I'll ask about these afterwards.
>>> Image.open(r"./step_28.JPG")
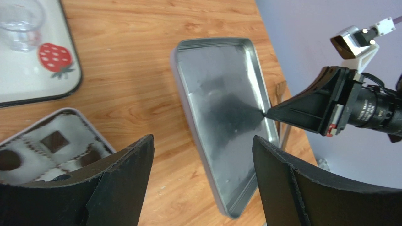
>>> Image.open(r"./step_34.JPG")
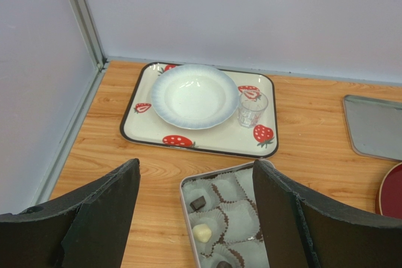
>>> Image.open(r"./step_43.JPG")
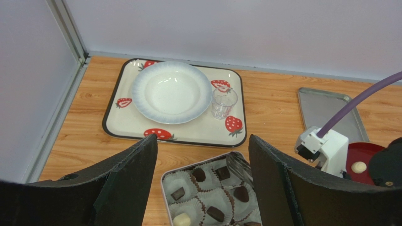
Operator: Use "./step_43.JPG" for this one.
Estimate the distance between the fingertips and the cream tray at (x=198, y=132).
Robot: 371 millimetres.
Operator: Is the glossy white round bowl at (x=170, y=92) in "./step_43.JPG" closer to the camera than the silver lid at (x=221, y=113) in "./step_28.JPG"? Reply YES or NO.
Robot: NO.
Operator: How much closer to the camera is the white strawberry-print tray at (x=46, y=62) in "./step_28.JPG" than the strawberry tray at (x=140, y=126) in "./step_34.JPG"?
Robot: 233 millimetres.
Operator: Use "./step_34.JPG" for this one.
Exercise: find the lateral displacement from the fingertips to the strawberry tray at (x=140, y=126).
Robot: 133 millimetres left.
